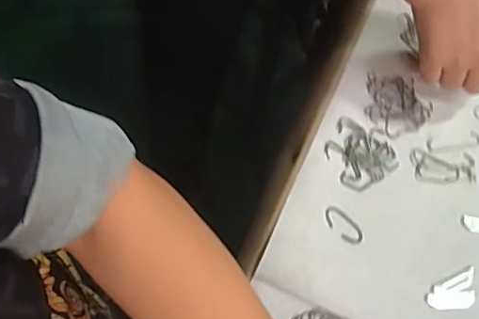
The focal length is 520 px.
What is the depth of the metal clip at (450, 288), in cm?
43.8
